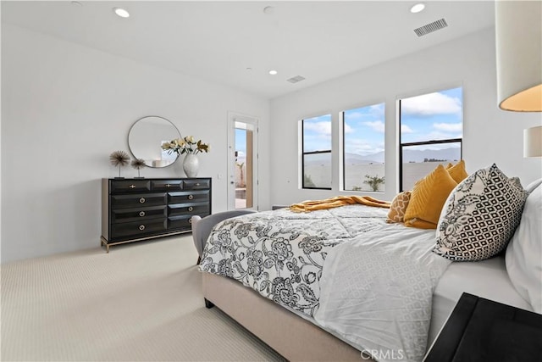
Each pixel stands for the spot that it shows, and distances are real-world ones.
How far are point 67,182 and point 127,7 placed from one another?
7.93 ft

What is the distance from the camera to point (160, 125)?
437 centimetres

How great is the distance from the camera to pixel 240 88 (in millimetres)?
5434

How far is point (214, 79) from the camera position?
16.1 ft

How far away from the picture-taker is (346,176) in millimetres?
4973

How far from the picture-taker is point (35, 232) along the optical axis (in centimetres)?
332

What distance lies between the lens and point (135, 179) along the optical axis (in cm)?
363

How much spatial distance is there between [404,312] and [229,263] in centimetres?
114

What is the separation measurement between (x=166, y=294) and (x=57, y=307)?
0.82 meters

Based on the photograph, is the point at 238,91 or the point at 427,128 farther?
the point at 238,91

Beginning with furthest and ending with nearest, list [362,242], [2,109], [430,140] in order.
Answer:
[430,140]
[2,109]
[362,242]

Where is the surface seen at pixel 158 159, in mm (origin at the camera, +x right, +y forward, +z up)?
(-1913, 4340, 361)

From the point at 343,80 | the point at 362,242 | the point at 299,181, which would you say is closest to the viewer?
the point at 362,242

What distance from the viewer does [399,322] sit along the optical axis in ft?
3.19

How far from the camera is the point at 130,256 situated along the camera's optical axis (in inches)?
130

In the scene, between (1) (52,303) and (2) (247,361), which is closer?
(2) (247,361)

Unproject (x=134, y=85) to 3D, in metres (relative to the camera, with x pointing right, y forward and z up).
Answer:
(-2.20, 4.10, 1.54)

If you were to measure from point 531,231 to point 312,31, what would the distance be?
10.5 ft

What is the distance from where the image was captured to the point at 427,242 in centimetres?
130

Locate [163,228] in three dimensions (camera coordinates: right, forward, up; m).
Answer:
(-1.64, 3.90, -0.73)

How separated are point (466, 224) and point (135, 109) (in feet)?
14.7

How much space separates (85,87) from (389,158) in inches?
188

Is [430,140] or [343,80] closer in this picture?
[430,140]
